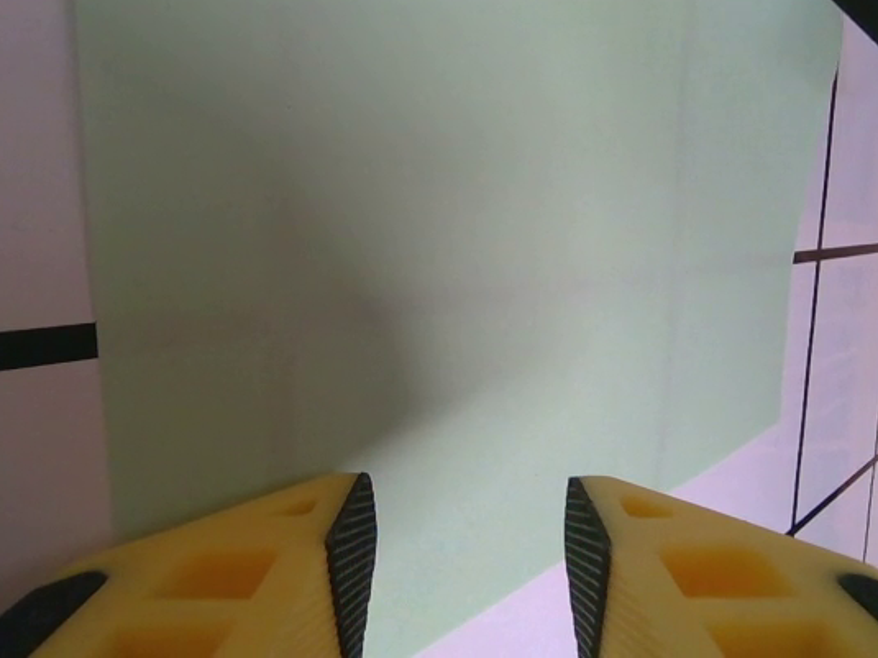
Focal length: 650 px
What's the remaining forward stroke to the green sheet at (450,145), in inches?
1.3
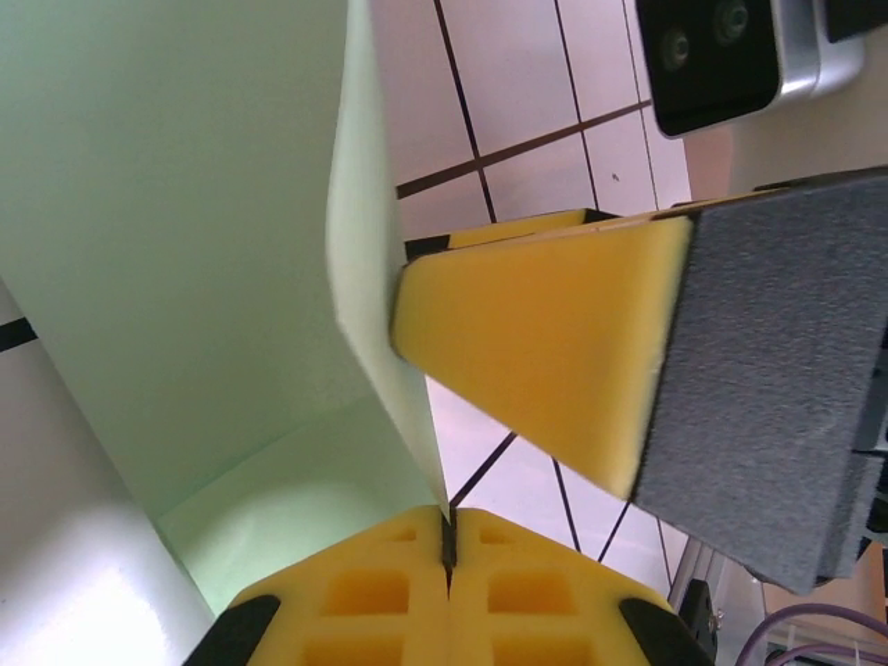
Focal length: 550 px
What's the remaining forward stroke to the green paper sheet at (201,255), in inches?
1.7
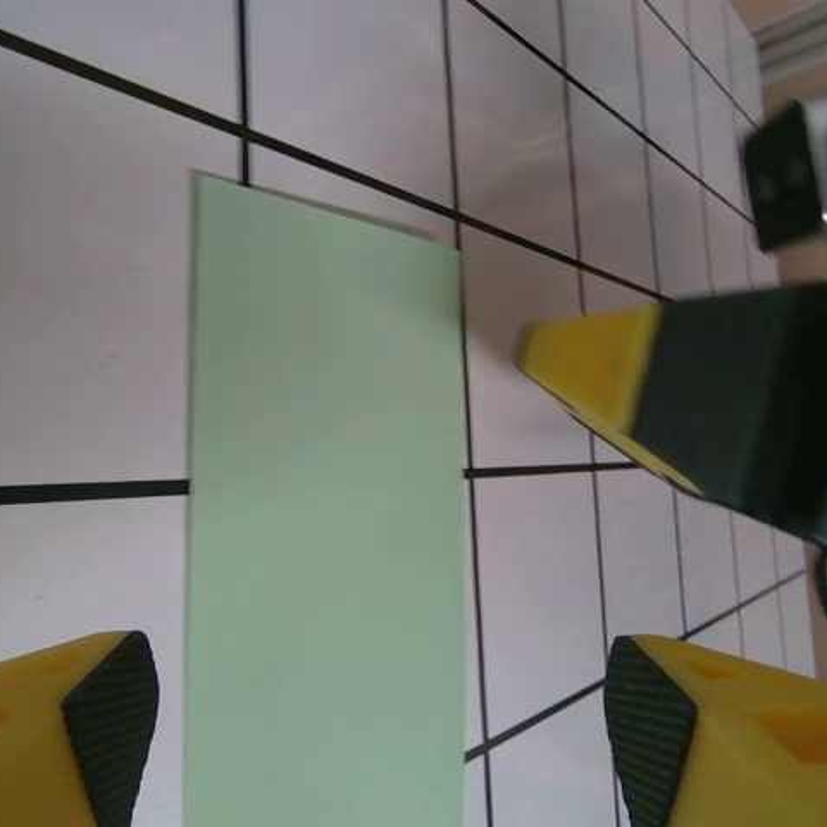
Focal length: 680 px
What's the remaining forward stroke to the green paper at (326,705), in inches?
2.8
